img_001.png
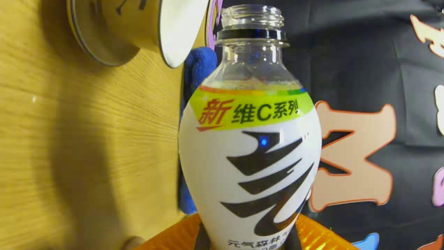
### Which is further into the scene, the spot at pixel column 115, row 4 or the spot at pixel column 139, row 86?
spot at pixel column 139, row 86

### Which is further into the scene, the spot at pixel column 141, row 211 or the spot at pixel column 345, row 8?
spot at pixel column 345, row 8

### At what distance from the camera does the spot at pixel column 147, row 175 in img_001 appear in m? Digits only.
0.250

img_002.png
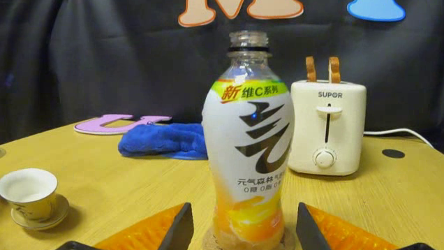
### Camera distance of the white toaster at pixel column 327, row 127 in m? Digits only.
0.320

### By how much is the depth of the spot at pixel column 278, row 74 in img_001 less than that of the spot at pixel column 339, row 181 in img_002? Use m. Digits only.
0.248

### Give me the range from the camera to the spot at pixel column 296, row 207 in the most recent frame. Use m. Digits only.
0.271

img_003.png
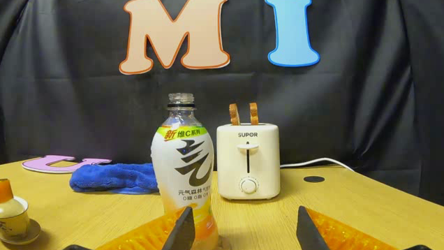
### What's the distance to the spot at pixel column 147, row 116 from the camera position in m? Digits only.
0.759

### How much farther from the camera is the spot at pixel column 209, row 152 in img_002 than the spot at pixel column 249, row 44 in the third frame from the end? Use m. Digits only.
0.065

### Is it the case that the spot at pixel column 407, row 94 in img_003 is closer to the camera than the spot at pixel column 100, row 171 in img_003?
nope

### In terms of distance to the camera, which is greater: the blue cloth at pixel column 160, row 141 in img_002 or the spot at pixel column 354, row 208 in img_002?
blue cloth at pixel column 160, row 141 in img_002

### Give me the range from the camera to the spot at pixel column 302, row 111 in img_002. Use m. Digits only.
0.339

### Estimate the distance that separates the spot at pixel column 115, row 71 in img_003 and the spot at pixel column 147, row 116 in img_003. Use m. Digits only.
0.236

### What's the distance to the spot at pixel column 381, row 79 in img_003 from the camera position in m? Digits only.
0.595

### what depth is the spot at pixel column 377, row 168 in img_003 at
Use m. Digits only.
0.644

